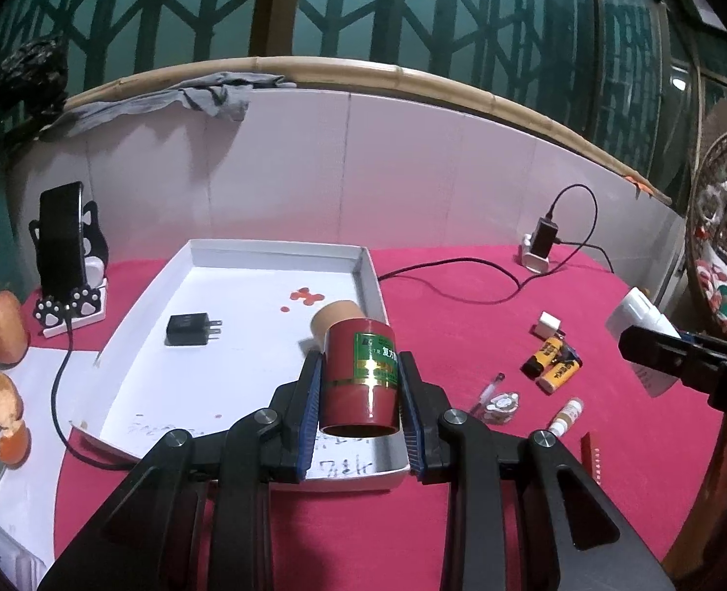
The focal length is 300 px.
Operator: Compute the depth of the green label at [359, 375] in camera coordinates.
[A] 5 centimetres
[B] 2 centimetres
[C] 1 centimetre
[D] 10 centimetres
Robot: D
Operator: Which of the white tray at [245, 255] or the black charger at [191, 330] is the shorter distance from the camera?
[A] the white tray
[B] the black charger
Robot: B
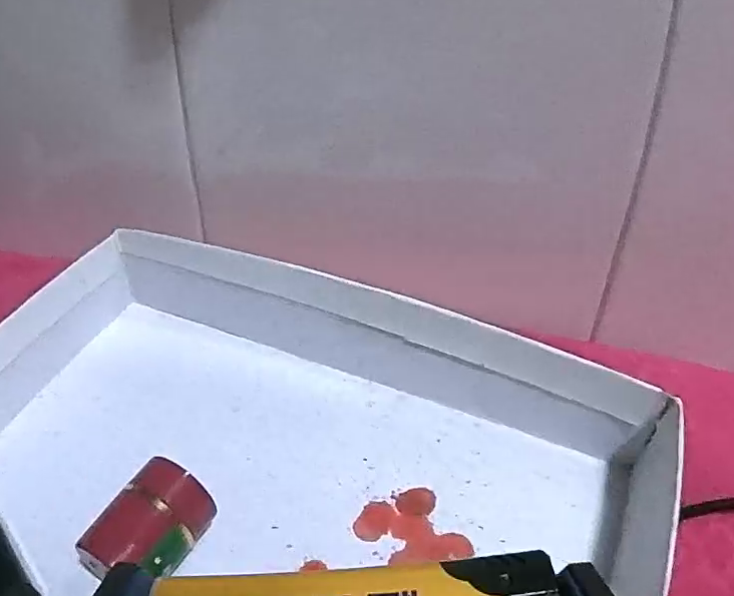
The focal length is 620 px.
Operator: Compute the depth of point [322, 445] in camera coordinates.
[A] 153 centimetres
[B] 43 centimetres
[C] 23 centimetres
[D] 81 centimetres
Robot: C
Operator: Which of the red battery at [144, 517] or the shallow white tray at [388, 327] is the shorter distance from the camera?
[A] the red battery
[B] the shallow white tray
Robot: A
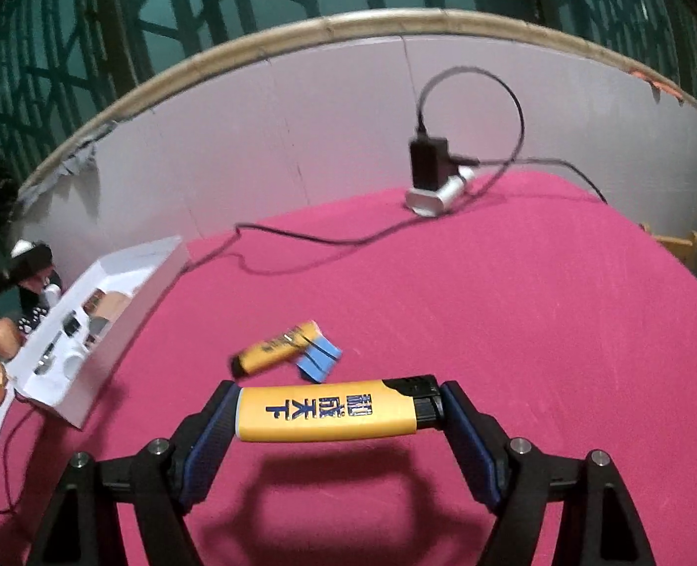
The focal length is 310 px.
Operator: Compute the depth of point [316, 281] in camera coordinates.
[A] 31 centimetres
[B] 54 centimetres
Robot: A
Operator: Which of the blue binder clip at [320, 358] or the yellow lighter at [327, 411] is the shorter distance from the camera?
[A] the blue binder clip
[B] the yellow lighter
Robot: B
